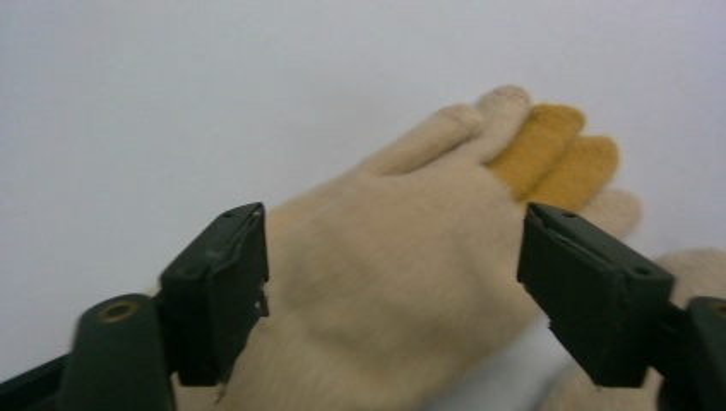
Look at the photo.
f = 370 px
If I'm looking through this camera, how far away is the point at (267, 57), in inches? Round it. roughly 8 in
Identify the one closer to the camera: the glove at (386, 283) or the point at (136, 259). the glove at (386, 283)
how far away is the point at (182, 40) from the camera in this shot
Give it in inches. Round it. roughly 8 in
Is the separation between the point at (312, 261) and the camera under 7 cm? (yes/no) no
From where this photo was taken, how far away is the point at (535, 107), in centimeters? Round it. roughly 16 cm
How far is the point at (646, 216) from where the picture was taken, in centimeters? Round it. roughly 15 cm
